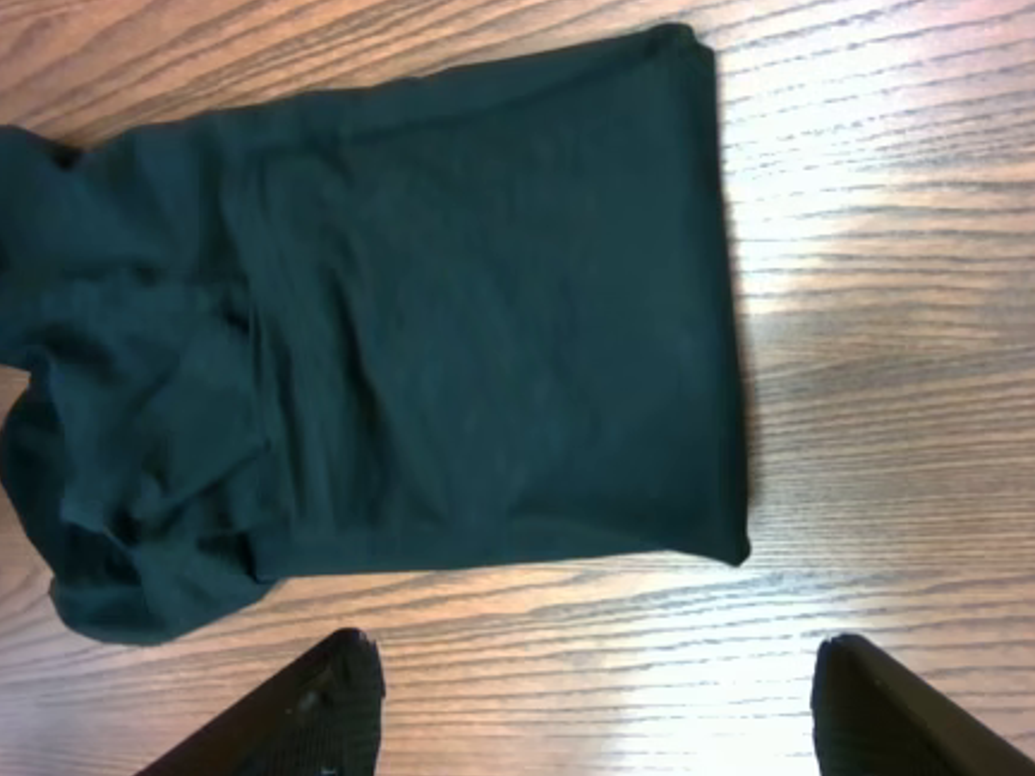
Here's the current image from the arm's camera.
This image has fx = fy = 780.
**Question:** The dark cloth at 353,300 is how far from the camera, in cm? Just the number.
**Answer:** 35.3

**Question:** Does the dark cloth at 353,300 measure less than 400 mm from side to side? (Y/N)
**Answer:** Y.

